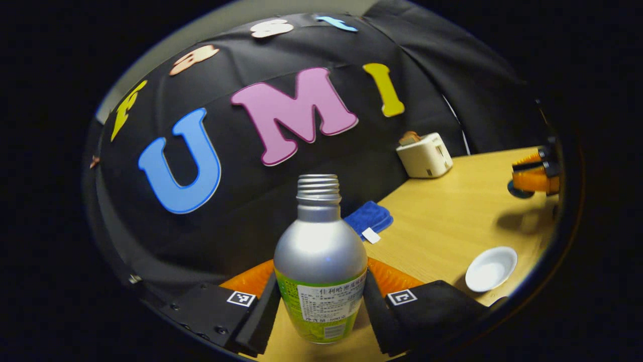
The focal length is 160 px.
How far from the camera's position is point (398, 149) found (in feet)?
1.851

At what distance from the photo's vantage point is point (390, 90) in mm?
491

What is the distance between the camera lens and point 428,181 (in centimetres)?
49.7

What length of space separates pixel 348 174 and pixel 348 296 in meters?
0.457

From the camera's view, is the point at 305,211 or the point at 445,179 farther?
the point at 445,179

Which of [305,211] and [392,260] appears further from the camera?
[392,260]

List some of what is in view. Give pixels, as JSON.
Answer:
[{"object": "water bottle", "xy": [320, 261]}]

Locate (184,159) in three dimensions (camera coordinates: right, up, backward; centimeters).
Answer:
(-41.1, 8.1, -34.8)

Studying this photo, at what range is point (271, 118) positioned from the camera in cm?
41.4

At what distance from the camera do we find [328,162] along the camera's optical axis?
1.602 ft

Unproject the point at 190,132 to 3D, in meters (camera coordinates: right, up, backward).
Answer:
(-0.393, 0.171, -0.344)

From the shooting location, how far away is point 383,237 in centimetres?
36.2

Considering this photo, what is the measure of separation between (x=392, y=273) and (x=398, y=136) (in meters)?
0.590

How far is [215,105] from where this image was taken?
358mm

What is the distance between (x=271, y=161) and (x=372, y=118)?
0.403 m

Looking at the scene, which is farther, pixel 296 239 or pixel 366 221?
pixel 366 221

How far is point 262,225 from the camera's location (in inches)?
17.53

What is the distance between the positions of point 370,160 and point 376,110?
8.78 inches
